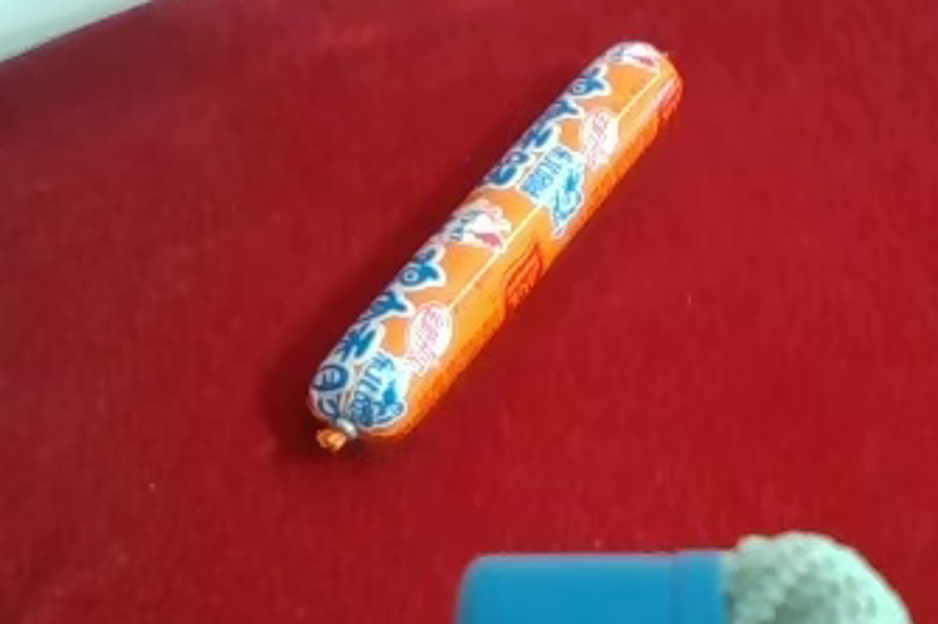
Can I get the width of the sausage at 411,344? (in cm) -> 2.8 cm.
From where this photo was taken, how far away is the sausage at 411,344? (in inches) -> 16.7 in.
